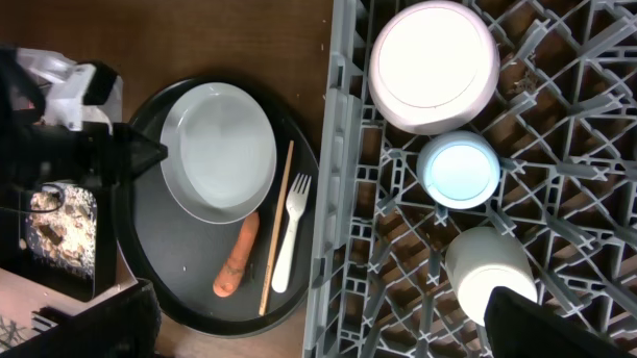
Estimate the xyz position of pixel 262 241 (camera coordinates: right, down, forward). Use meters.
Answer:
(-0.075, 0.085, 0.455)

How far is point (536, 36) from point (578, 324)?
0.906 feet

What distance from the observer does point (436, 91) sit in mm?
280

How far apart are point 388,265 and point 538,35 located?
27.0 cm

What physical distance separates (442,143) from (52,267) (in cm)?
70.3

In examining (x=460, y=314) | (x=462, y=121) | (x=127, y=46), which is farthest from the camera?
(x=127, y=46)

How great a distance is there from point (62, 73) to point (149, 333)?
39.5 centimetres

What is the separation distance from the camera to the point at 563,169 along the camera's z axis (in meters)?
0.311

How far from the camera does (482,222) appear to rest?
348 mm

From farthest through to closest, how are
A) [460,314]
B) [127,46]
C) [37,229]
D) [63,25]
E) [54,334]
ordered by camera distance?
[37,229] > [63,25] > [127,46] > [460,314] > [54,334]

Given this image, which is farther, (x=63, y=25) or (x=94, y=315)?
(x=63, y=25)

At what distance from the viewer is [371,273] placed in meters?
0.395

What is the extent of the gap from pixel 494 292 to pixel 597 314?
1.107 ft

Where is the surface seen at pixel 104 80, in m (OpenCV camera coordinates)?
(-0.225, -0.104, 0.353)

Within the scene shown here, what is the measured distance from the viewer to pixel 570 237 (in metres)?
0.299

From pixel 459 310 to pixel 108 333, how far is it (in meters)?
0.375

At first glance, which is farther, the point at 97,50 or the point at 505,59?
the point at 97,50

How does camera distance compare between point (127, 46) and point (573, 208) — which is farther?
point (127, 46)

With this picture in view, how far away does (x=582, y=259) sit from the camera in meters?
0.320

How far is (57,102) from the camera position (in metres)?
0.332

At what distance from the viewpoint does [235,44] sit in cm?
45.1

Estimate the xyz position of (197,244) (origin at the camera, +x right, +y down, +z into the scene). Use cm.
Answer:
(-17.7, 9.5, 49.4)

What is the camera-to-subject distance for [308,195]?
1.381 ft
